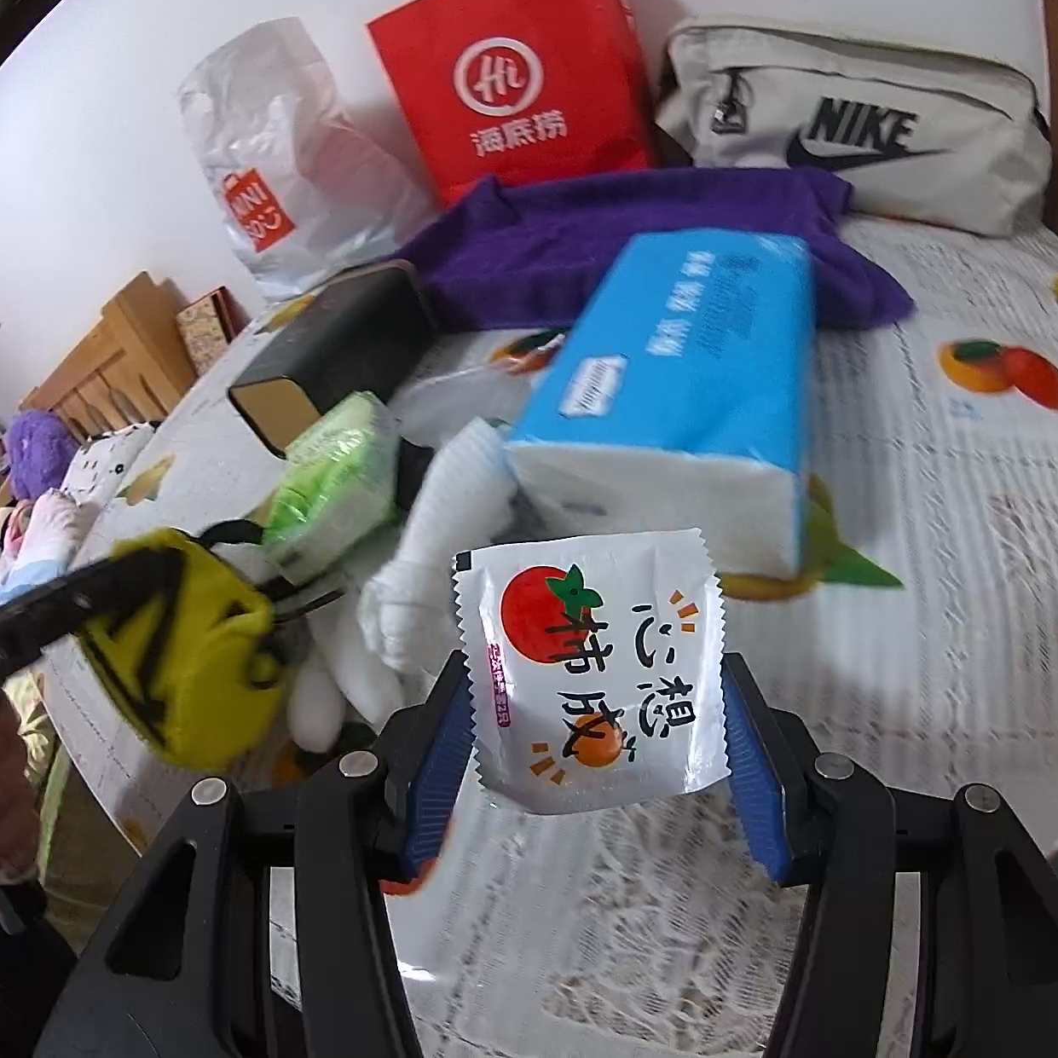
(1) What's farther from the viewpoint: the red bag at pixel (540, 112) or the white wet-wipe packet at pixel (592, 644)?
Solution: red bag
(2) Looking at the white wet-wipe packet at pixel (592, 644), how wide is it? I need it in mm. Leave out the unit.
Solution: 55
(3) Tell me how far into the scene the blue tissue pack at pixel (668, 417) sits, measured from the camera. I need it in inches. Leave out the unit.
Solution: 5.7
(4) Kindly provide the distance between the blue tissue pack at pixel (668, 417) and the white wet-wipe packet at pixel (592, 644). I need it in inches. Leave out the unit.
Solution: 2.7
